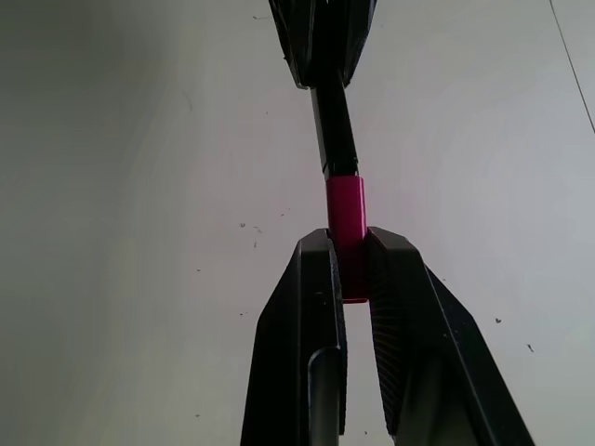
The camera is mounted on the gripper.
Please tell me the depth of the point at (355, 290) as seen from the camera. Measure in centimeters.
9.2 centimeters.
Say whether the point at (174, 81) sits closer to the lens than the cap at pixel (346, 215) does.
No.
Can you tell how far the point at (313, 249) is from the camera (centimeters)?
8.0 centimeters.
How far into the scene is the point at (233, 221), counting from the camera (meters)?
0.169 meters.
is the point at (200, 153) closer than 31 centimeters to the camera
Yes.
